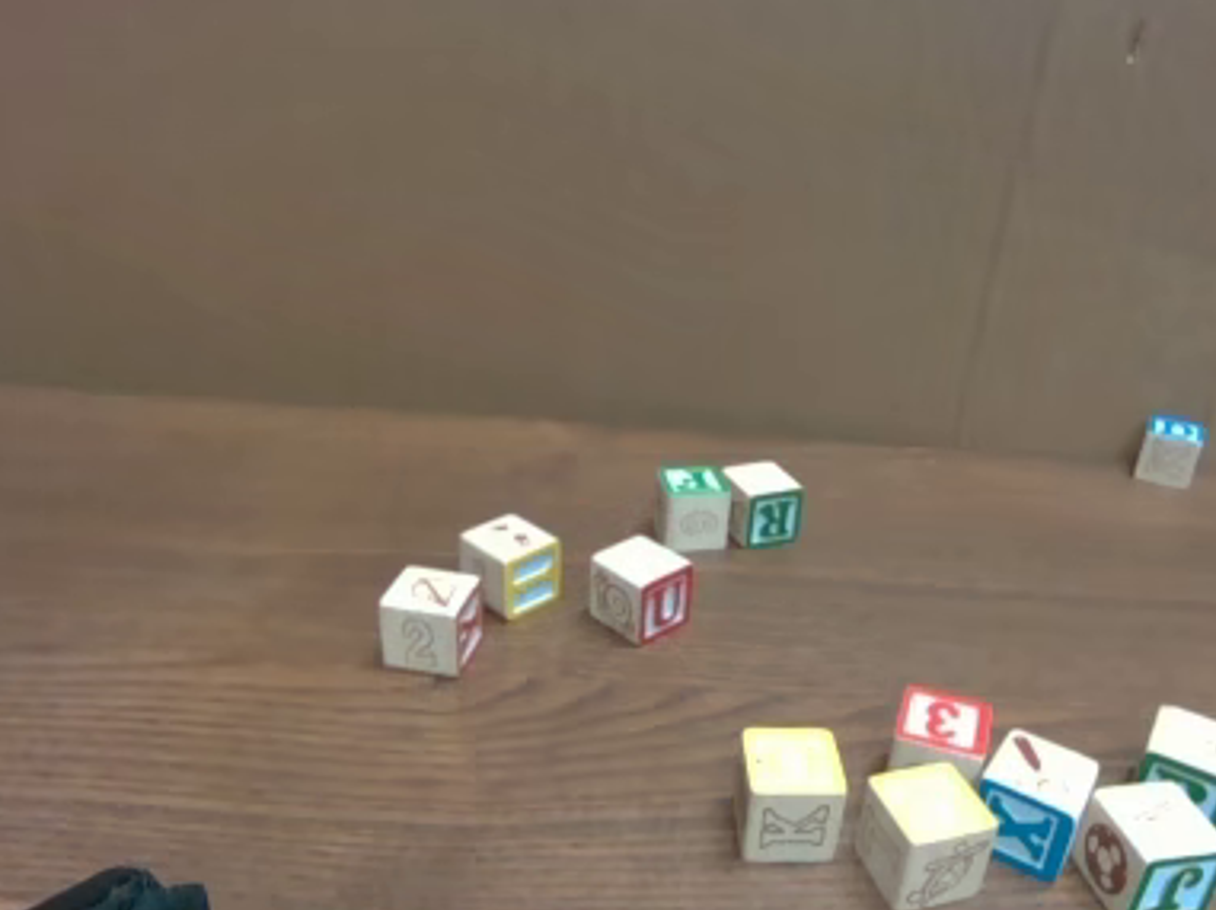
For the yellow-faced cube at pixel (789, 783), the width is 32 mm.
The distance between the lens and the yellow-faced cube at pixel (789, 783) is 316 mm.
